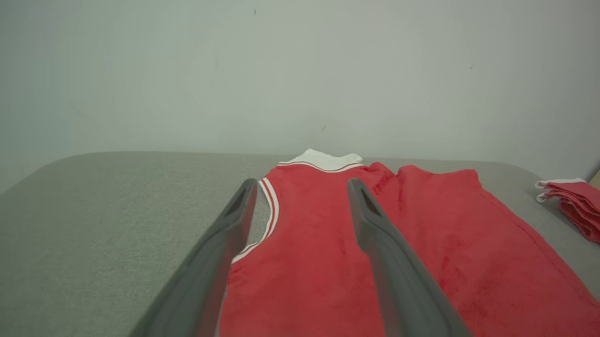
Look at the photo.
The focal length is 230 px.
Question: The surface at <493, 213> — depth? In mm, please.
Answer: 337

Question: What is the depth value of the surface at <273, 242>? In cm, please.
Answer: 23

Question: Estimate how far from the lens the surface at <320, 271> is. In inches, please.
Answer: 8

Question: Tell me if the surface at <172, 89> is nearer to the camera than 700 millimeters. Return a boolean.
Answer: true

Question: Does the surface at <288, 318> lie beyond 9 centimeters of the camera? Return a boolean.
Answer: true

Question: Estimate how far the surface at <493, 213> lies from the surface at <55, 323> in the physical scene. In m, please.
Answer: 0.52

